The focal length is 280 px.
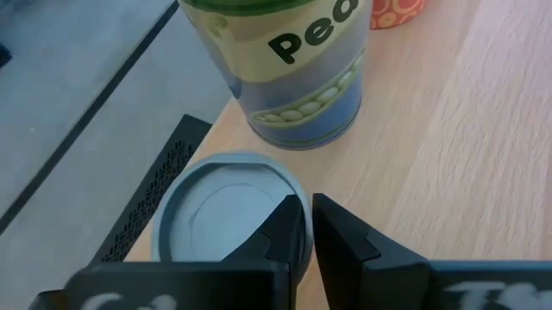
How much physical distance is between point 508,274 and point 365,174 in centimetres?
10.8

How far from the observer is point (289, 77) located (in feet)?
0.31

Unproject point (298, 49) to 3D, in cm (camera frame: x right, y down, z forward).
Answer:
(0.6, -3.2, 8.3)

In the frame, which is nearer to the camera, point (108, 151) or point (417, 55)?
point (417, 55)

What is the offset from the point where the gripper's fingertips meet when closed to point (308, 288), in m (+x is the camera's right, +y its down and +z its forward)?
(0.004, 0.041, 0.019)

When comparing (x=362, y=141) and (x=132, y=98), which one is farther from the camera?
(x=132, y=98)

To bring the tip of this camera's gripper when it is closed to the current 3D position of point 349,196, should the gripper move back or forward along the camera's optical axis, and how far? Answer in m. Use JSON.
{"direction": "forward", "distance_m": 0.029}

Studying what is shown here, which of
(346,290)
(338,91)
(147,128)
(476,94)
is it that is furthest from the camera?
(147,128)

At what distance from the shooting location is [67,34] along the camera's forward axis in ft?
5.03

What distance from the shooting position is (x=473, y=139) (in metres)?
0.14

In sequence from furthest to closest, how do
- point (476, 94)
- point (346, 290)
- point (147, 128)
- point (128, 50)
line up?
point (128, 50)
point (147, 128)
point (476, 94)
point (346, 290)

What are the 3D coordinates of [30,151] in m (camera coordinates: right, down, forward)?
(-1.138, -0.031, 1.268)

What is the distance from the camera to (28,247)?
3.527 ft

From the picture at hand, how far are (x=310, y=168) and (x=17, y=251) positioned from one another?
4.723 feet

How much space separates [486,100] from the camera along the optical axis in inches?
5.63

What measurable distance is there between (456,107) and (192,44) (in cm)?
135.1

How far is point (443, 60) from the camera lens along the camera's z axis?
0.16 metres

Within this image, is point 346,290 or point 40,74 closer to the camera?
point 346,290

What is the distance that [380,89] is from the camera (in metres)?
0.16

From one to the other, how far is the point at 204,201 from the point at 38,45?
2.04 meters

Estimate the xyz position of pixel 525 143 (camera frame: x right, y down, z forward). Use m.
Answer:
(0.118, -0.007, 0.132)

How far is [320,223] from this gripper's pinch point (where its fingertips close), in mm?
20

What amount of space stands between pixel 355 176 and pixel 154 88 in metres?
1.29

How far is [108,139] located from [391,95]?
130.4cm

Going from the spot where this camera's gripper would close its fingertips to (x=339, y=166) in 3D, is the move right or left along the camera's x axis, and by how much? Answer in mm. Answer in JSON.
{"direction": "right", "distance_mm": 21}

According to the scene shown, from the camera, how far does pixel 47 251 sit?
1047 millimetres

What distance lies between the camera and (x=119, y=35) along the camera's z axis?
4.729ft
